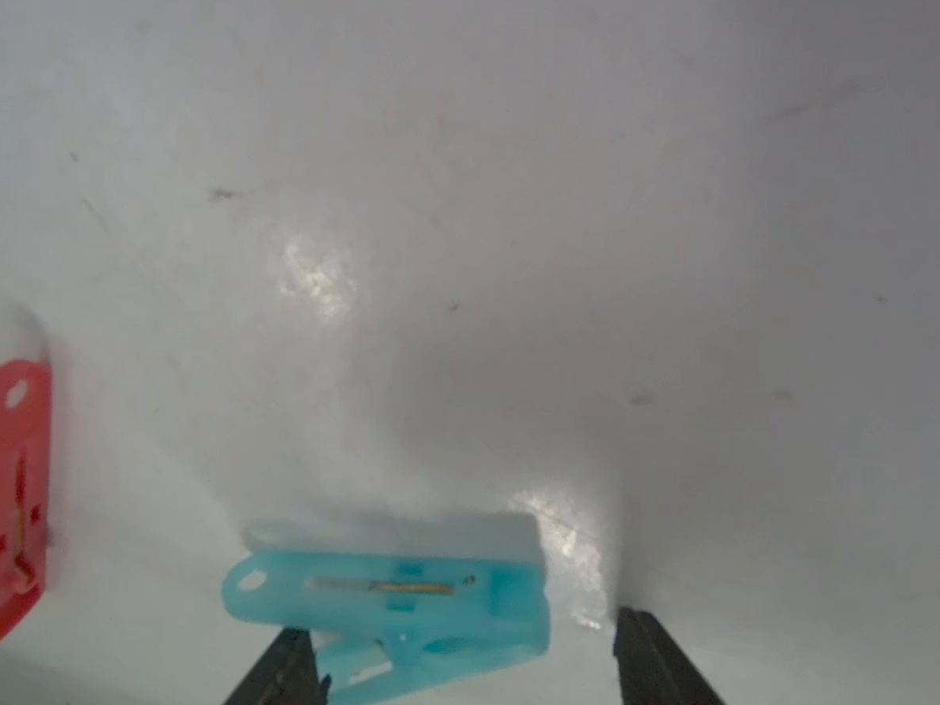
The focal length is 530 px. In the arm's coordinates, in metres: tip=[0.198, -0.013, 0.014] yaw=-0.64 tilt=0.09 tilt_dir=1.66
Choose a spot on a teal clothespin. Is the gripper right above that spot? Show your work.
Teal clothespin: pixel (433, 621)
Where the gripper would land: (449, 630)
Error right in the picture ≈ -0.003 m
Error up in the picture ≈ 0.003 m
Picture right, in the arm's axes = (cos(yaw), sin(yaw)) = (cos(-0.64), sin(-0.64)) = (0.802, -0.597)
Picture up, in the arm's axes = (-sin(yaw), cos(yaw)) = (0.597, 0.802)
Move = error right × picture right + error up × picture up = -0.003 × (0.802, -0.597) + 0.003 × (0.597, 0.802) = (-0.001, 0.004) m
New position = tip + move = (0.198, -0.013) + (-0.001, 0.004) = (0.197, -0.009) m
Length of the move = √((-0.001)² + 0.004²) = 0.004 m
Lined up (within 0.02 m)? 0.004 < 0.02, so yes
